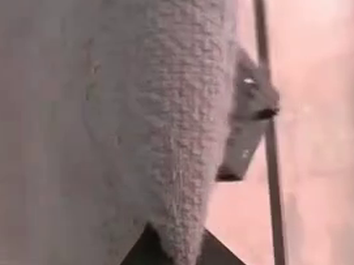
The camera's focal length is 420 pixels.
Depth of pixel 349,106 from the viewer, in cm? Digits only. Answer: 234.6
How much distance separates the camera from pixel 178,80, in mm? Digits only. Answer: 112
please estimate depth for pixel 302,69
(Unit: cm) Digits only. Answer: 213.2
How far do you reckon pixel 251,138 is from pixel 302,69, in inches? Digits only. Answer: 51.4
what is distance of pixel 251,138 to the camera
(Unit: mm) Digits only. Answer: 940
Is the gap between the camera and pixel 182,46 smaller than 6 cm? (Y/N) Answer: N
